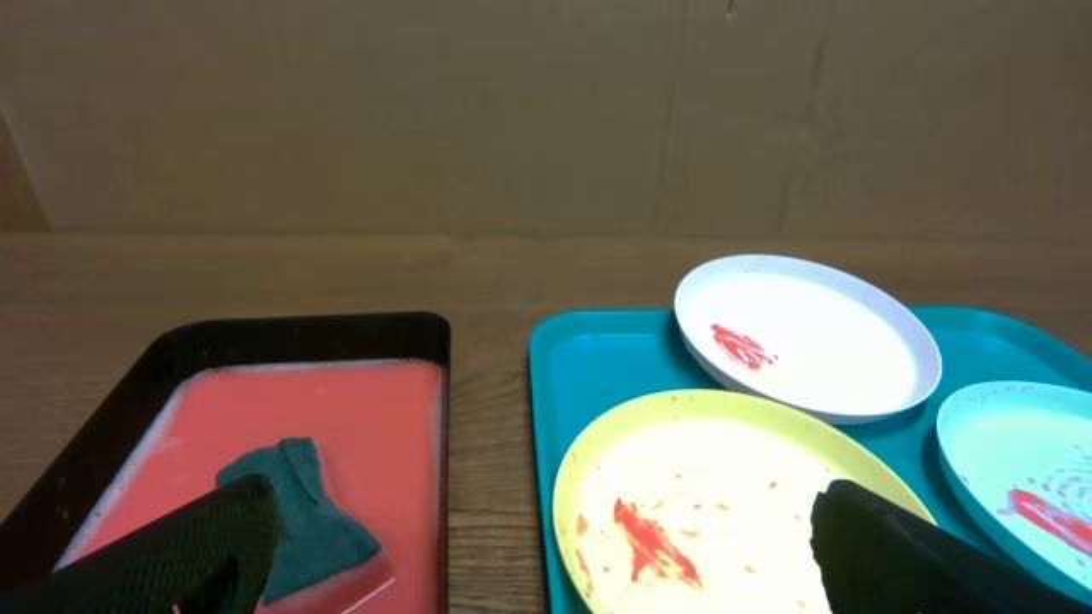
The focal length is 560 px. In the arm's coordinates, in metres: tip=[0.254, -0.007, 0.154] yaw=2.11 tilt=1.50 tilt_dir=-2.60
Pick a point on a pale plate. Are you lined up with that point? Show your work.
Pale plate: at (1014, 425)
Where the gripper would land, going straight down: below the picture
Offset right in the picture ≈ 0.309 m
Offset up in the picture ≈ 0.205 m
Picture right, in the arm's axes = (cos(yaw), sin(yaw)) = (cos(2.11), sin(2.11)) = (-0.513, 0.858)
Picture up, in the arm's axes = (-sin(yaw), cos(yaw)) = (-0.858, -0.513)
Move = offset right × picture right + offset up × picture up = 0.309 × (-0.513, 0.858) + 0.205 × (-0.858, -0.513) = (-0.334, 0.160) m
New position = tip + move = (0.254, -0.007) + (-0.334, 0.160) = (-0.080, 0.153) m
Length of the move = √((-0.334)² + 0.160²) = 0.370 m
Lined up (within 0.02 m)? 0.370 ≥ 0.02, so no
